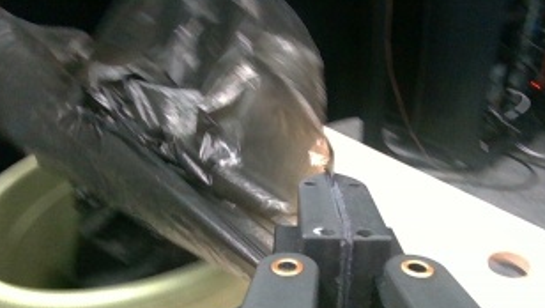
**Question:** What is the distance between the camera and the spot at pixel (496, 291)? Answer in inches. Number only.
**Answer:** 14.9

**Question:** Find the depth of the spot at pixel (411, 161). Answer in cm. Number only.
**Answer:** 178.1

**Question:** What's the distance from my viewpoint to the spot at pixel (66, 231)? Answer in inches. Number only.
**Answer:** 12.2

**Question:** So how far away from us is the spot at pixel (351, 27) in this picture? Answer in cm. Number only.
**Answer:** 163.7

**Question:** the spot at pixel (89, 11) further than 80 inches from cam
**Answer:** no

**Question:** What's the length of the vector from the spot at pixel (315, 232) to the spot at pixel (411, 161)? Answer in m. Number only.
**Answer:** 1.820

